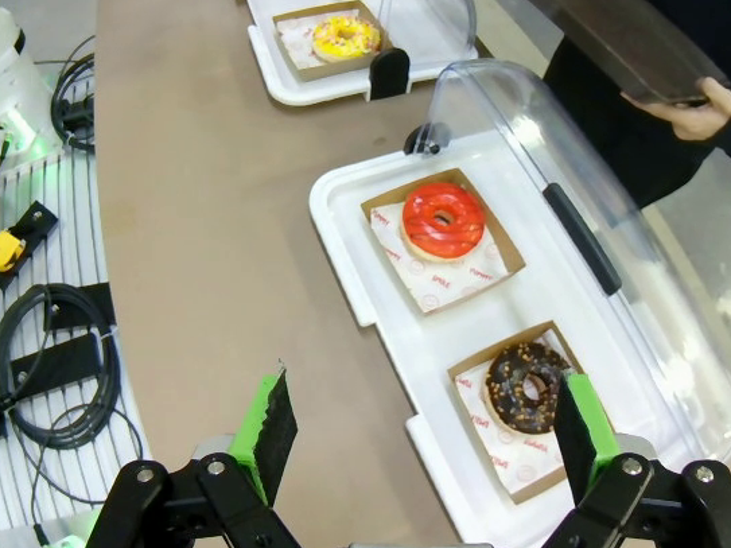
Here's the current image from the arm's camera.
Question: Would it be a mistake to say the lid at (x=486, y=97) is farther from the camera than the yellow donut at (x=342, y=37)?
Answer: yes

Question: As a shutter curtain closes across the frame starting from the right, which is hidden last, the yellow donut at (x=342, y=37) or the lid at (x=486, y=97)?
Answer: the yellow donut

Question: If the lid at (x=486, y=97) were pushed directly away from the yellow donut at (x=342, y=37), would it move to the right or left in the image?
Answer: right

